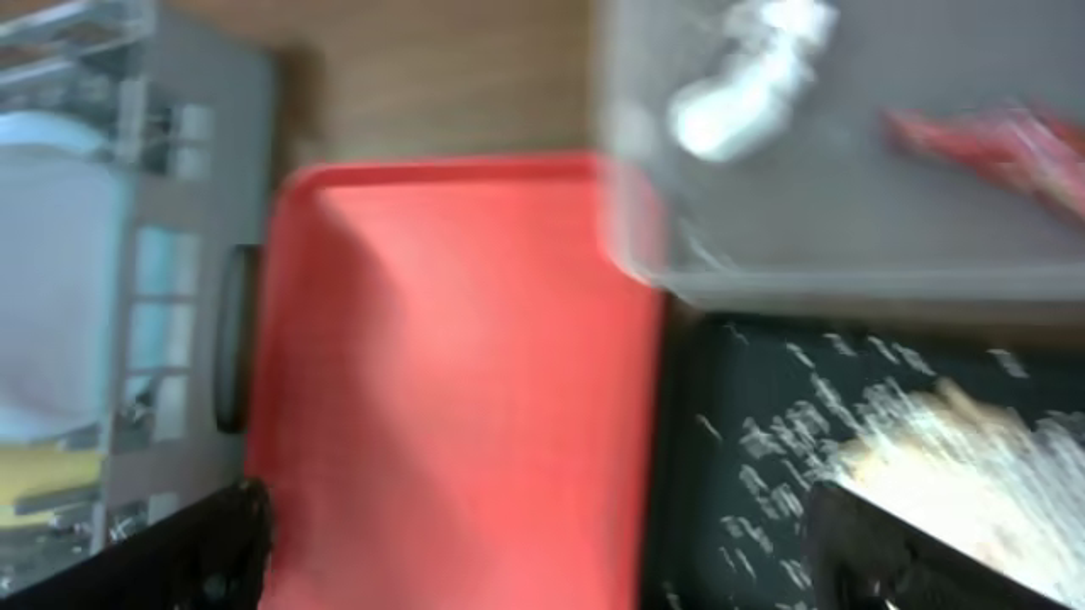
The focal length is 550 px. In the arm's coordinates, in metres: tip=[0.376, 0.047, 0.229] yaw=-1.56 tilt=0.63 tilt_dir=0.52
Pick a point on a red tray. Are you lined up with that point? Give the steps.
Red tray: pixel (453, 390)
Spot straight below the gripper: (677, 407)
Gap right in the image ≈ -0.146 m
Gap up in the image ≈ 0.007 m
Image right, in the arm's axes = (cos(yaw), sin(yaw)) = (cos(-1.56), sin(-1.56)) = (0.011, -1.000)
Image up, in the arm's axes = (-sin(yaw), cos(yaw)) = (1.000, 0.011)
Move = gap right · image right + gap up · image up = -0.146 · (0.011, -1.000) + 0.007 · (1.000, 0.011) = (0.005, 0.146) m
New position = tip + move = (0.376, 0.047) + (0.005, 0.146) = (0.381, 0.193) m
Length of the move = √(0.005² + 0.146²) = 0.146 m
Lined up (within 0.02 m)? 0.146 ≥ 0.02, so no
